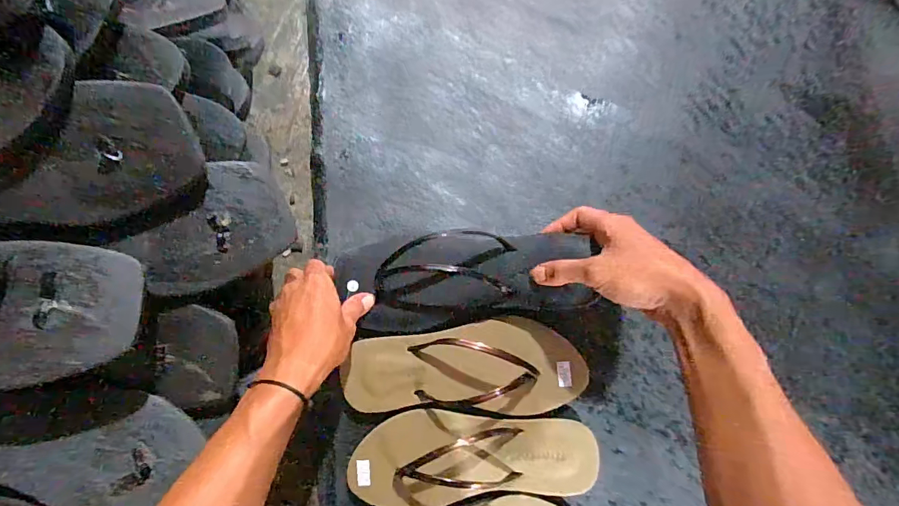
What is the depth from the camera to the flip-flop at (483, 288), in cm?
44.9
